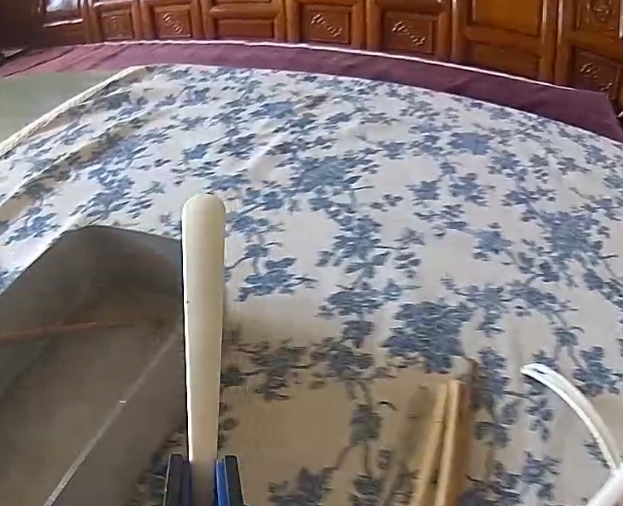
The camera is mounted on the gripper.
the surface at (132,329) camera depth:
31.0 cm
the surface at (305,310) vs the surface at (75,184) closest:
the surface at (305,310)
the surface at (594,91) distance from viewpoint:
108.7 cm
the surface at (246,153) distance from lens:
51.3 cm
